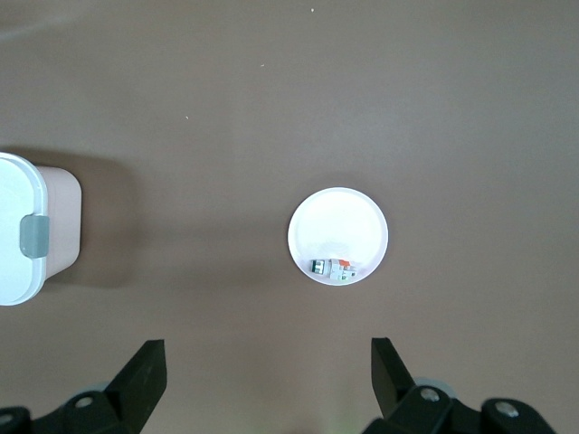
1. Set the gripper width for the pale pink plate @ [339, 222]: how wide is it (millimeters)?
187 millimeters
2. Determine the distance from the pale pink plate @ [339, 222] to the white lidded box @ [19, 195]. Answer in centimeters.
52.0 centimeters
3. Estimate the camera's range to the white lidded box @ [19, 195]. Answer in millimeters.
519 millimeters
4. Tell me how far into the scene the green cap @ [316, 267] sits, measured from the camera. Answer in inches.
25.5 inches
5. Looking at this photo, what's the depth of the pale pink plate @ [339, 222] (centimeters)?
66.2 centimeters
